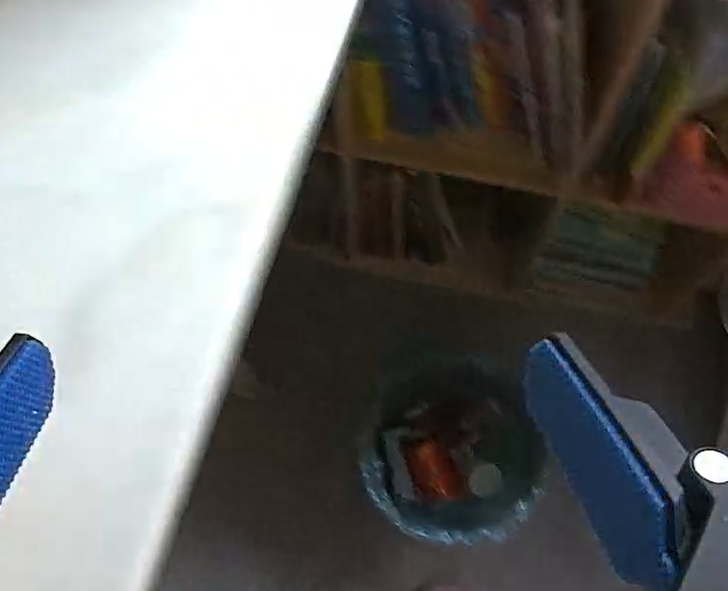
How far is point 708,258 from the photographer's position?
0.807 meters

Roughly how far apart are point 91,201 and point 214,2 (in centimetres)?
15.6

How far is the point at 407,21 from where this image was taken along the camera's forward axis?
1.854ft

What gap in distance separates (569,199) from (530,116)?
128 millimetres

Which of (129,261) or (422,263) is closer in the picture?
(129,261)

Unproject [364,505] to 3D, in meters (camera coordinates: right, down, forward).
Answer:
(0.008, 0.346, 0.933)

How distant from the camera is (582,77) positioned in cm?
52.0

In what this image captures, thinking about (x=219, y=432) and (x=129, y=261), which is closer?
(x=129, y=261)

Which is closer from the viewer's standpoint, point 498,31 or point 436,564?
point 498,31

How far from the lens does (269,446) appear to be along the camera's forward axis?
959mm

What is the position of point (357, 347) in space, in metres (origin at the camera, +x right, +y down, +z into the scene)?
(-0.010, 0.090, 1.019)

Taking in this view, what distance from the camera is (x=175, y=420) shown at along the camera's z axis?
256 millimetres

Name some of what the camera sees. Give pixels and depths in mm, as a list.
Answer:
- low wooden bookshelf [623,123]: 596 mm
- grey floor [287,548]: 906 mm
- round teal trash bin [448,467]: 820 mm

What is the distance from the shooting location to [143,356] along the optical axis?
265 mm

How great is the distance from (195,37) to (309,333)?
28.75 inches

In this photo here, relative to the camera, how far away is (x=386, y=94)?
2.190ft

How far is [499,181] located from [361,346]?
0.413 meters

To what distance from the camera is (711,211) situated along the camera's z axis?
2.117 feet
